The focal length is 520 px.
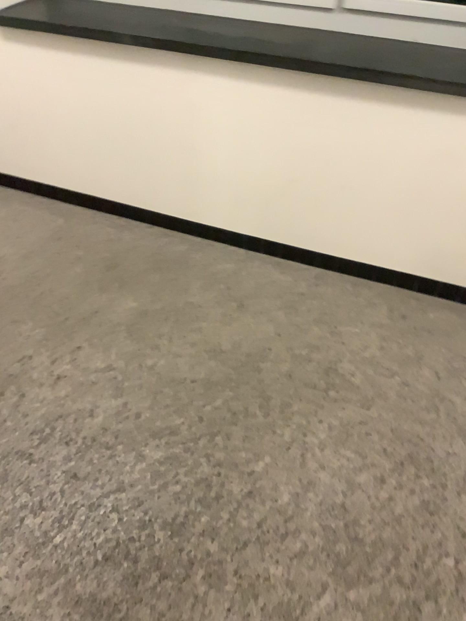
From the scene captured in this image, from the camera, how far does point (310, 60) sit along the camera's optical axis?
214 cm

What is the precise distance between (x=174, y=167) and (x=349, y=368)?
1.31 meters

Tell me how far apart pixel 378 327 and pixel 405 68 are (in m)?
1.11

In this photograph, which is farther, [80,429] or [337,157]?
[337,157]

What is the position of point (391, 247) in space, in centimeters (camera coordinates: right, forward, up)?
(74, 243, 27)

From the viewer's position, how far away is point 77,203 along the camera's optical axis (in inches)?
123

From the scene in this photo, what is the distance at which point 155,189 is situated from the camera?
9.01 ft

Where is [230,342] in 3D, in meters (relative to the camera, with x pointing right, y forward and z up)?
(-0.01, 2.32, -0.17)

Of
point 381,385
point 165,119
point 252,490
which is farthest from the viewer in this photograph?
point 165,119

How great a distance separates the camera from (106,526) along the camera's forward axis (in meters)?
1.70

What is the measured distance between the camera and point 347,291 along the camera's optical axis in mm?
2576

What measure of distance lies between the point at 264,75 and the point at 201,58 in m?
0.29

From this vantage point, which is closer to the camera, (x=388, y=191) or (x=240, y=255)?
(x=388, y=191)

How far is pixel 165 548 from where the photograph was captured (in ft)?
5.40

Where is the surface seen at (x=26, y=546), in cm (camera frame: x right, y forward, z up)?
(-65, 164, -77)

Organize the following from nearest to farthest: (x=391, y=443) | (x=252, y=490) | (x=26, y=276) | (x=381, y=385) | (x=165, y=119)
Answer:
(x=252, y=490)
(x=391, y=443)
(x=381, y=385)
(x=165, y=119)
(x=26, y=276)

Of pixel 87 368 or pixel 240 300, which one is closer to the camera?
pixel 87 368

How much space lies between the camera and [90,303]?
2.50 metres

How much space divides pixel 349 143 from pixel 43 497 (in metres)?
1.81

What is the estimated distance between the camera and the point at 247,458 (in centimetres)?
188

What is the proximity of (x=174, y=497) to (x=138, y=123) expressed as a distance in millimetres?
1736

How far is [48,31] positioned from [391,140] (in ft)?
5.59

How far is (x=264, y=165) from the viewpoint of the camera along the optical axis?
2406mm
